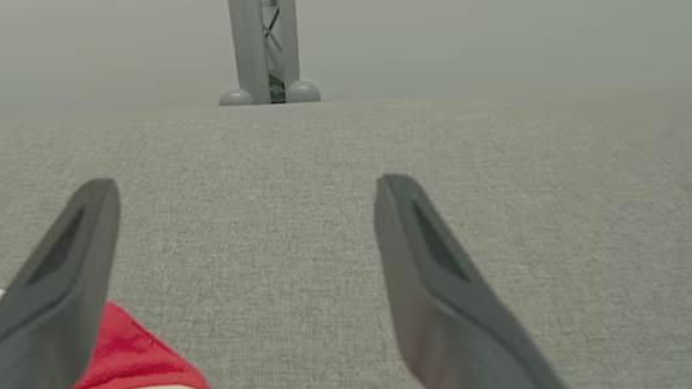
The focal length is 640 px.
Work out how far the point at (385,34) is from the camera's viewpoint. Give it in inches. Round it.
27 in from the camera.
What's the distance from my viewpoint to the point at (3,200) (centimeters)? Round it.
31 cm.
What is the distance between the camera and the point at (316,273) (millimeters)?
269 mm or so.
